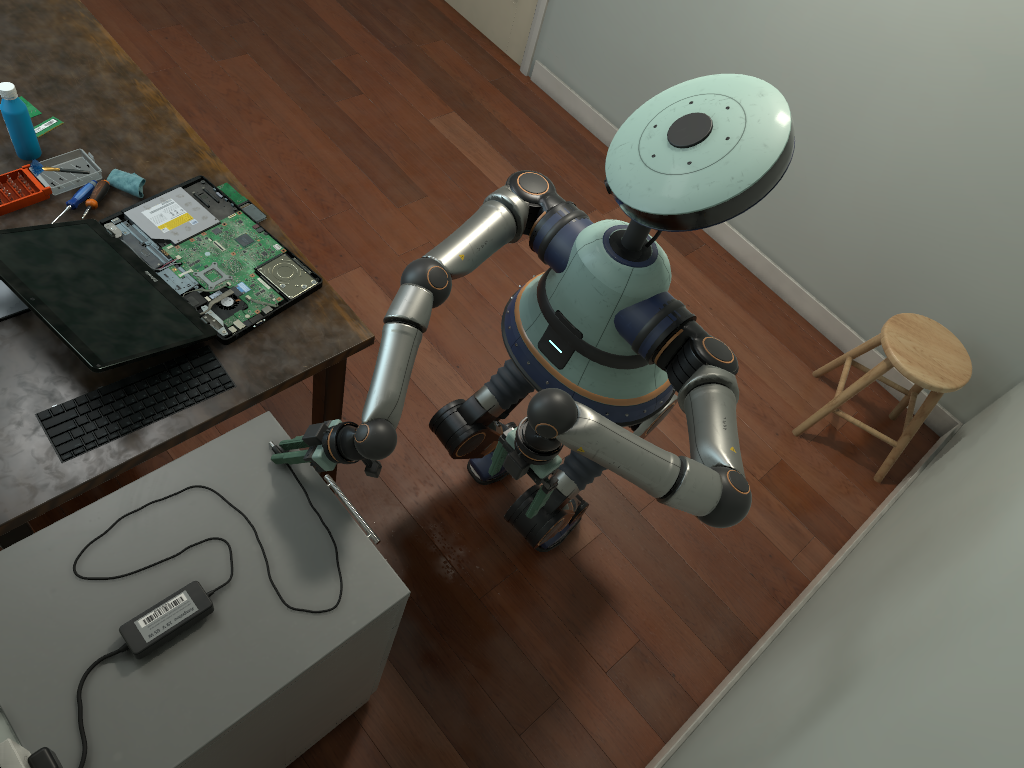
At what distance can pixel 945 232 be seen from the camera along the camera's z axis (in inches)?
96.19

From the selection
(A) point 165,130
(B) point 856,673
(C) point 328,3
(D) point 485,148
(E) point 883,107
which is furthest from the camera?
(C) point 328,3

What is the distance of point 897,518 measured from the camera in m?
2.146

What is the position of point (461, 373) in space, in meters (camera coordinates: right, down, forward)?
(-0.162, -0.034, 2.448)

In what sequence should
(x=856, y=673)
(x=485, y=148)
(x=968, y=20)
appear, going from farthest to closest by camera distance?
1. (x=485, y=148)
2. (x=968, y=20)
3. (x=856, y=673)

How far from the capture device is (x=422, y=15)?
11.686 ft

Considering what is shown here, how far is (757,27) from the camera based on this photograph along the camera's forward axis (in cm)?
259.1

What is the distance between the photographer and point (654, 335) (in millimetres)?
1309

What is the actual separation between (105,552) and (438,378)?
1.313m

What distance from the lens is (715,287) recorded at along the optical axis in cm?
295.5

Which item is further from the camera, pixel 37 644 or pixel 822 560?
pixel 822 560

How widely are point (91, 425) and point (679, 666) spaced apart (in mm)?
1557

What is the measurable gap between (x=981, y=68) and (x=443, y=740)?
232.1cm

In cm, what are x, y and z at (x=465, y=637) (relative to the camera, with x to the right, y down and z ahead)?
(-12.0, 65.4, 197.5)

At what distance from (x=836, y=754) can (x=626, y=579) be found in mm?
1174

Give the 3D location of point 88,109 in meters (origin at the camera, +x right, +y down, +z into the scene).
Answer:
(-0.936, -0.607, 1.692)

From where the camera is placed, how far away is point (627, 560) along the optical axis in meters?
2.205

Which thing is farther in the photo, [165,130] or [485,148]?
[485,148]

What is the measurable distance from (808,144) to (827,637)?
5.753 ft

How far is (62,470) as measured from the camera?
122.7 centimetres

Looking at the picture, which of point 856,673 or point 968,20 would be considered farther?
point 968,20

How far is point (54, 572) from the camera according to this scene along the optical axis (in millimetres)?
1167

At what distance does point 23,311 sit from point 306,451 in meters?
0.585
